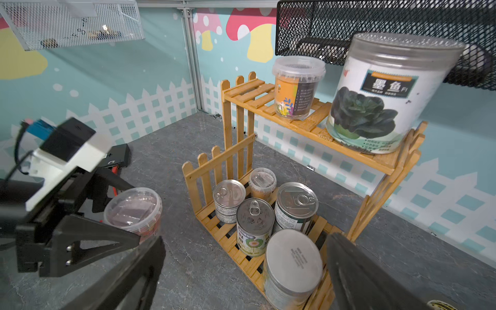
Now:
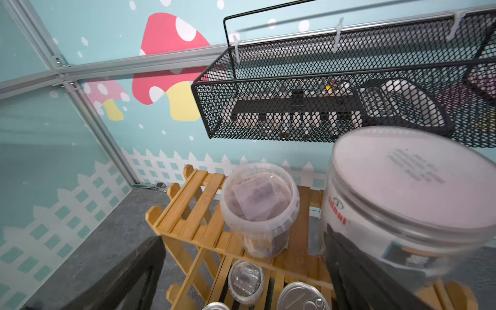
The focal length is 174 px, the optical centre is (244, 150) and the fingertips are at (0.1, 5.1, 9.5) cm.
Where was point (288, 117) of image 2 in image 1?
[342, 50]
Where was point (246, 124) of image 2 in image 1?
[305, 50]
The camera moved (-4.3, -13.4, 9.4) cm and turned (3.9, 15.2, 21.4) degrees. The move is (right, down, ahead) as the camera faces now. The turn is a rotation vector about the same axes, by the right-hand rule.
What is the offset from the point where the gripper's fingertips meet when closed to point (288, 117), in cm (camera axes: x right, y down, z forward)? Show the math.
Same point in image 1: (342, 50)
Lens distortion: small, but non-square pixels can throw off triangulation
Estimated depth ≈ 25.0 cm
Right of the camera ≈ 6.4 cm
Down from the camera ≈ -4.4 cm
Offset = (right, down, depth) - fingertips = (6.4, -4.4, 25.0) - (0.1, 5.1, 9.5) = (6.3, -9.5, 15.5) cm
Would the fingertips close on that exact spot? no
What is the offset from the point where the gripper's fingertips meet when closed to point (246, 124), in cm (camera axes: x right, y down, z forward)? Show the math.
Same point in image 1: (305, 50)
Lens distortion: small, but non-square pixels can throw off triangulation
Estimated depth ≈ 26.5 cm
Right of the camera ≈ 0.3 cm
Down from the camera ≈ -3.7 cm
Offset = (right, down, depth) - fingertips = (0.3, -3.7, 26.5) - (0.1, 5.1, 9.5) = (0.2, -8.8, 17.0) cm
Would the fingertips close on that exact spot? no
